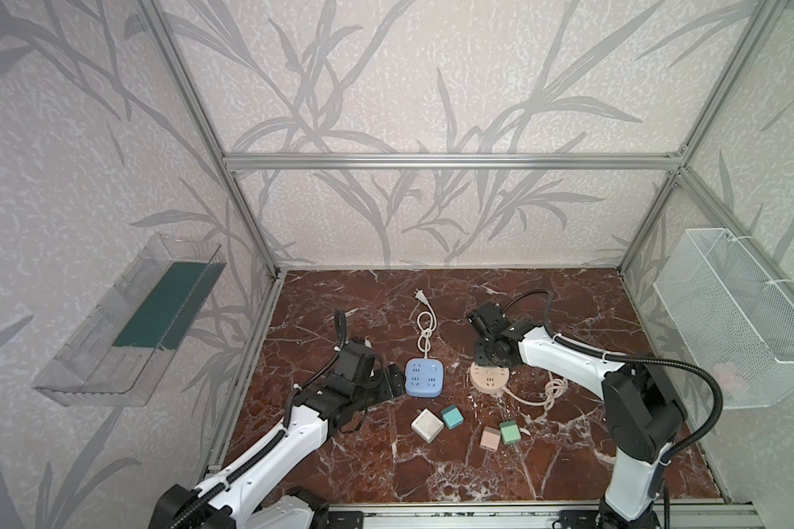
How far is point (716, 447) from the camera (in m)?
0.892
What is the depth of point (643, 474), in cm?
55.3
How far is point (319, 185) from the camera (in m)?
1.041
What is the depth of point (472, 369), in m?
0.966
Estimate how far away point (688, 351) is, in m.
0.805
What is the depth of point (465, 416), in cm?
90.8
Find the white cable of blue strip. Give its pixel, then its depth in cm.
(426, 322), 110.2 cm
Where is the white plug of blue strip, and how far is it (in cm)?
(419, 295), 114.4 cm
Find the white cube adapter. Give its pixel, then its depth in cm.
(427, 426), 86.7 cm
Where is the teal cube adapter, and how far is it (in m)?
(453, 417), 0.893 m
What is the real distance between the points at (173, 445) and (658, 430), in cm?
94.1
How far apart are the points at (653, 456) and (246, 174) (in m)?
1.113
